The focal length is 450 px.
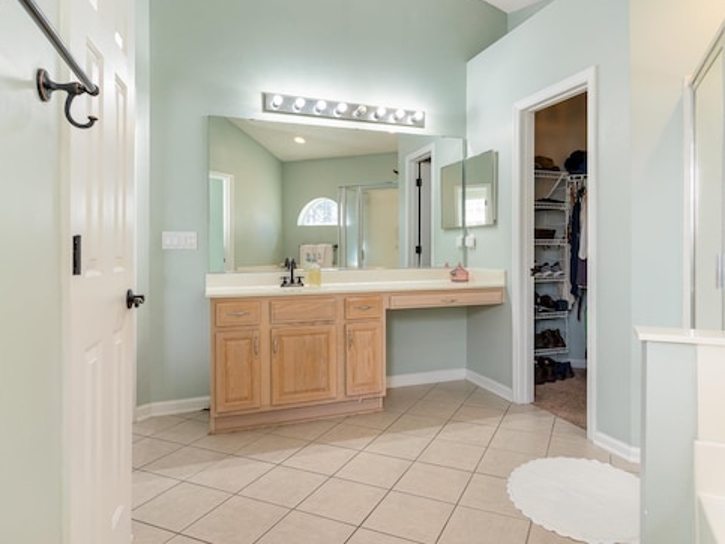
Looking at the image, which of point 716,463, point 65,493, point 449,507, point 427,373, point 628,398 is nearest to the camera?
point 65,493

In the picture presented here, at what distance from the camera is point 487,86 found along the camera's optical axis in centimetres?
352

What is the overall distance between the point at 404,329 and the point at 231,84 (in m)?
2.24

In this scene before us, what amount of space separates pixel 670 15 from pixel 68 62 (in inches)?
105

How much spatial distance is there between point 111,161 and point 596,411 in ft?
8.63

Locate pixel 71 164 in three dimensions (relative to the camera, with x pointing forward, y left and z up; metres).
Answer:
(1.03, 0.64, 0.24)

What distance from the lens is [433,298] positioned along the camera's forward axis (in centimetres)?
318

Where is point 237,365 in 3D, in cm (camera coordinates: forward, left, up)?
(270, 73, -56)

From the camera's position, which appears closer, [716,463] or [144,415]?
[716,463]

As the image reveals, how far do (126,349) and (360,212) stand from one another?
7.36 ft

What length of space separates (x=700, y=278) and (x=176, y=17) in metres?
3.48

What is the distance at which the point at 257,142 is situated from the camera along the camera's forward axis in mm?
3287

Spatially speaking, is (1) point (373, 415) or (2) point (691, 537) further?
(1) point (373, 415)

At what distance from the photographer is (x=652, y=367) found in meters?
1.38

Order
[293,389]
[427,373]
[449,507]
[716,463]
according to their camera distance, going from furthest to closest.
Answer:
[427,373]
[293,389]
[449,507]
[716,463]

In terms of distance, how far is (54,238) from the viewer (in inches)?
38.6

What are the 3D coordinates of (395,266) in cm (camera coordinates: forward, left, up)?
(363, -28, 4)

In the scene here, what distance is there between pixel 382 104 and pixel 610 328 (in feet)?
7.75

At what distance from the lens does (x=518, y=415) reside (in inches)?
116

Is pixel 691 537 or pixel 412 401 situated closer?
pixel 691 537

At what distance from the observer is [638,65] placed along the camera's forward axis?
7.42ft

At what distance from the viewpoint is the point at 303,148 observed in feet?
11.1

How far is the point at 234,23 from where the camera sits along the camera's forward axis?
318 cm
